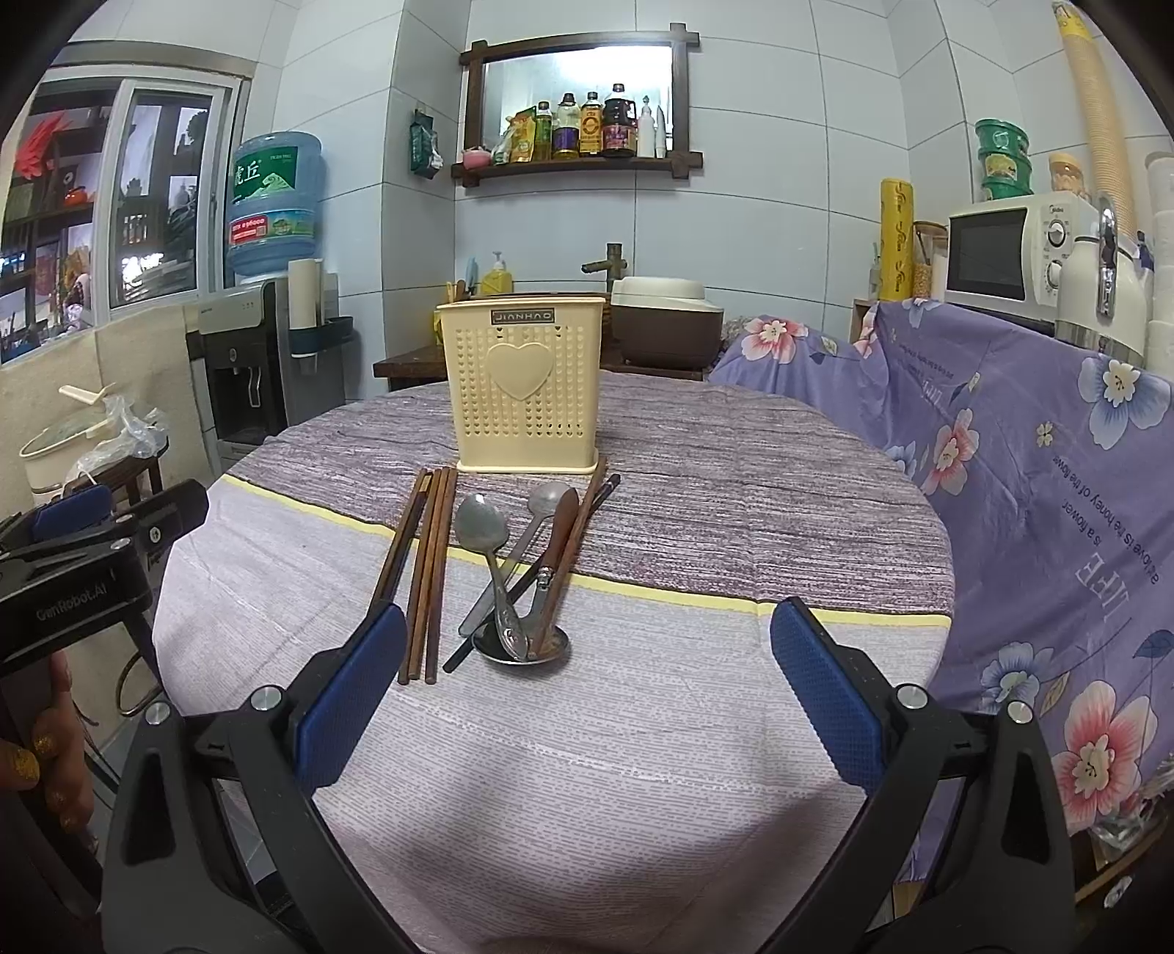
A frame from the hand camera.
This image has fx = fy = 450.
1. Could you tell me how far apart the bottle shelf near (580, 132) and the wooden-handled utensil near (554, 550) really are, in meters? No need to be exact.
1.28 meters.
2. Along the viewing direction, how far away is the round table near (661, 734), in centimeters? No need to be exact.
17 centimeters.
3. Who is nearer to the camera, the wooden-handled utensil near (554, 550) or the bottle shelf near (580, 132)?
The wooden-handled utensil.
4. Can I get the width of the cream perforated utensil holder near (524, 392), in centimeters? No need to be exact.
13 centimeters.
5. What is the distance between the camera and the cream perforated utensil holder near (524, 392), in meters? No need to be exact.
0.38 meters.
